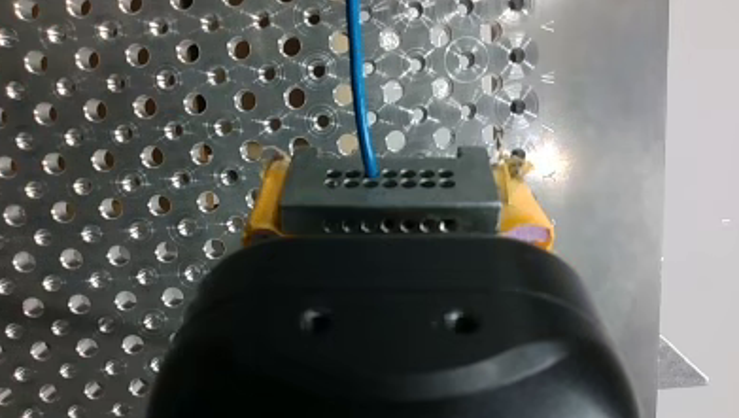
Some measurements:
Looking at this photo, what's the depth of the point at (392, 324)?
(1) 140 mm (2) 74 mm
(2)

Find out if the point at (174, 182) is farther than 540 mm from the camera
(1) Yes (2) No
(2)

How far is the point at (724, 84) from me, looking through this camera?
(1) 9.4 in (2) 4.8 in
(1)

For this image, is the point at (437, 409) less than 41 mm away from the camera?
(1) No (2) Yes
(1)

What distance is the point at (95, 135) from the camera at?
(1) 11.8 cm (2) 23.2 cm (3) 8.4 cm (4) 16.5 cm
(2)

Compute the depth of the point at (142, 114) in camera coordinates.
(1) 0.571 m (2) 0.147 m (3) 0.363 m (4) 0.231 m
(4)

